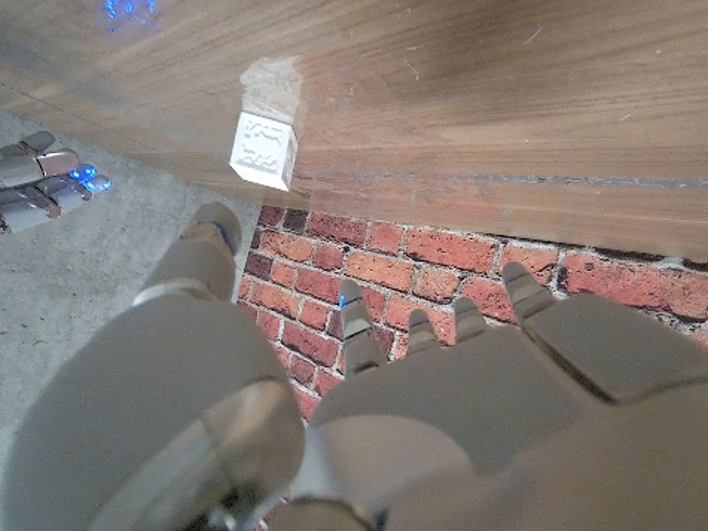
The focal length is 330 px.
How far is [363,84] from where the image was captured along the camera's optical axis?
23.9 centimetres

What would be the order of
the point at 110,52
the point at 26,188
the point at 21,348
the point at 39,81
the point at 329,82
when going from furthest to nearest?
the point at 21,348, the point at 39,81, the point at 26,188, the point at 110,52, the point at 329,82

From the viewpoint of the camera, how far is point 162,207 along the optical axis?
87.3 cm

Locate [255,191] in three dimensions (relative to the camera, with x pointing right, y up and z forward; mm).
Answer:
(-225, 157, 782)

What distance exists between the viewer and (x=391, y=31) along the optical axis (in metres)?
0.182

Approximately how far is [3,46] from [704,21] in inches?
21.30

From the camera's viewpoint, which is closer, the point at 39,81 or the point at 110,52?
the point at 110,52

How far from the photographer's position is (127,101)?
1.352 ft

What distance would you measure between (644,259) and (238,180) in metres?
0.723

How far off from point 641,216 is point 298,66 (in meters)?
0.365

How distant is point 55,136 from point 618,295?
1.049m

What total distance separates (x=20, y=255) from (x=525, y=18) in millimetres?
912

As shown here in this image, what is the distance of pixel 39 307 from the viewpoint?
0.723 meters

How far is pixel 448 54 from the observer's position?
0.187 meters

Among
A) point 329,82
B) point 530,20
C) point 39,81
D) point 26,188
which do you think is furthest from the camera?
point 39,81

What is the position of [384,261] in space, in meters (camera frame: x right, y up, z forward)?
(0.069, 0.008, 0.722)

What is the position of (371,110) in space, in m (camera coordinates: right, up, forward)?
(0.015, 0.117, 0.274)

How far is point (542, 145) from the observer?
9.86 inches

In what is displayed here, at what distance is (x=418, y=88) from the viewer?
0.226 m

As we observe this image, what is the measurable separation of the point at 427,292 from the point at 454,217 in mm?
159

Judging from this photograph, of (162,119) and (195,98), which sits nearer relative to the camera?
(195,98)

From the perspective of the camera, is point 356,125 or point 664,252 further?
point 664,252

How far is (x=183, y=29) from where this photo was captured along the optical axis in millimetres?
234
